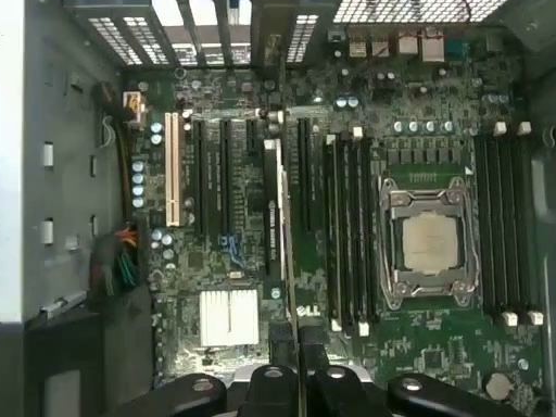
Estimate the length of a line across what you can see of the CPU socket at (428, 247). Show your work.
Actual size ≈ 8.2 cm
Edges: (426, 190), (430, 296)
Apparent size = √((430 − 426)² + (296 − 190)²) = 106 px
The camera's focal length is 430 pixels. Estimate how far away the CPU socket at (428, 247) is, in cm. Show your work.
Distance = focal length × actual size ÷ apparent size = 430 × 8.2 ÷ 106 = 33.3 cm
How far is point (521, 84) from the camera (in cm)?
35.3
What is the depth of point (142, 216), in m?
0.325
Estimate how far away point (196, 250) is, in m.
0.334
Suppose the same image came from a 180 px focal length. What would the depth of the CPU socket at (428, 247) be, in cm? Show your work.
Distance = focal length × actual size ÷ apparent size = 180 × 8.2 ÷ 106 = 13.9 cm
